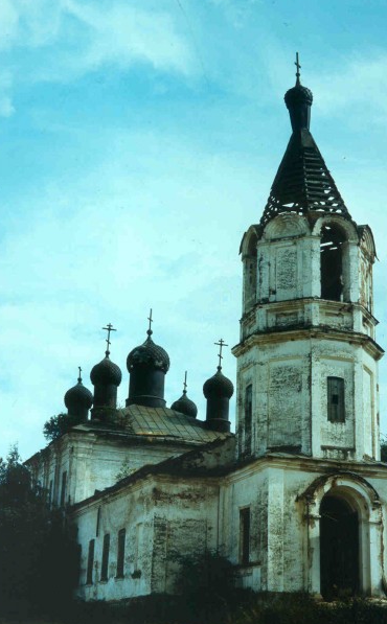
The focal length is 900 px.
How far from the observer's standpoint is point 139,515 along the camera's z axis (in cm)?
2663

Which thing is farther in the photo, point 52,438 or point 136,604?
point 52,438

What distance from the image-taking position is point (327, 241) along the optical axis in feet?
87.7

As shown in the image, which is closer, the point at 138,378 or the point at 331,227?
the point at 331,227

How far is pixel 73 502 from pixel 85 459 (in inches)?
66.9

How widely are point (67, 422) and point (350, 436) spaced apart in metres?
19.3

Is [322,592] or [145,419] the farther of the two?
[145,419]

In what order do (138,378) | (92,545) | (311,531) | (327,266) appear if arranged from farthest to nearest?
(138,378) > (92,545) > (327,266) > (311,531)

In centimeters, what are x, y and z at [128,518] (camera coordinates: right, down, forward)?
(-203, 641, 2776)

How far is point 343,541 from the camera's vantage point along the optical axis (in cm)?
2329

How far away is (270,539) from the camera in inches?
873

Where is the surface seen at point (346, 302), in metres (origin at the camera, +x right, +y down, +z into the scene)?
(4.26, -0.26, 24.97)

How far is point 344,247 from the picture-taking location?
25712 mm

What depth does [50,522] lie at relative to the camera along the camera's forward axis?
34.0 metres

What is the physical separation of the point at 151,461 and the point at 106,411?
3367 mm

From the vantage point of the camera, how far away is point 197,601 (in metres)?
23.3

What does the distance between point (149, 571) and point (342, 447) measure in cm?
638

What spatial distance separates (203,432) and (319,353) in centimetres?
1409

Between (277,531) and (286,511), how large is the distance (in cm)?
56

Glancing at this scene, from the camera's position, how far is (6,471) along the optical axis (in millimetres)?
36154

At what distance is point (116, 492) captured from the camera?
28.8 m

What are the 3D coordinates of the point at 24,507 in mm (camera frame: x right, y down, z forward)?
(-6304, 7299, 33537)

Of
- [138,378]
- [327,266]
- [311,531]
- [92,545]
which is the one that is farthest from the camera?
[138,378]
